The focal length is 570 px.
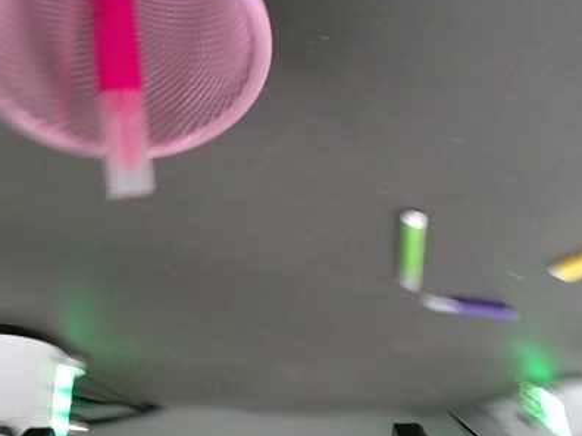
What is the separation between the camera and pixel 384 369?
83.7 cm

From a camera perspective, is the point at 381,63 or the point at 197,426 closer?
the point at 381,63

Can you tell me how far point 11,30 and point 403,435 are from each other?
173mm

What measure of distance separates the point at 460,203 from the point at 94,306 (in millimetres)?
338

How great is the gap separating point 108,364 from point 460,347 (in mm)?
473

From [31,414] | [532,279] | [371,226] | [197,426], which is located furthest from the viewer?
[197,426]

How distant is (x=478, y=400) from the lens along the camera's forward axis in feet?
3.698

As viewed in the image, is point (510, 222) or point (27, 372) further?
point (27, 372)

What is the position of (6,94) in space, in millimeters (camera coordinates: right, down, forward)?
(-91, -39, 179)

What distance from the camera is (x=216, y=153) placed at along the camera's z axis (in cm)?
36.4

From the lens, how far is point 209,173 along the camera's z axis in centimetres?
38.0

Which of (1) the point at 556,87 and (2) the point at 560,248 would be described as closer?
(1) the point at 556,87

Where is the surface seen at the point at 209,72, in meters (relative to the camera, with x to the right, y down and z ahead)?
(-0.029, -0.051, 0.202)

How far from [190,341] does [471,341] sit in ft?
1.276

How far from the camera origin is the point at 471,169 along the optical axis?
16.60 inches

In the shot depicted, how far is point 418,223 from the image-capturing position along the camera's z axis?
1.503ft

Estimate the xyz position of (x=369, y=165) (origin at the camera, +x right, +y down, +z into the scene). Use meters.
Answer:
(0.054, -0.036, 0.399)

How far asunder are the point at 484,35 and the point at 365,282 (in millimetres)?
298

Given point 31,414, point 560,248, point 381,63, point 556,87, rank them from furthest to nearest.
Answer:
1. point 560,248
2. point 31,414
3. point 556,87
4. point 381,63

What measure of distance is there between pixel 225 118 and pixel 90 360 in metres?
0.527

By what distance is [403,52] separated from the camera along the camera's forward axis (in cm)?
31.5

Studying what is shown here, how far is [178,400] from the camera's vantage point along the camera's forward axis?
0.829 meters

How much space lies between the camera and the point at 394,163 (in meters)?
0.402
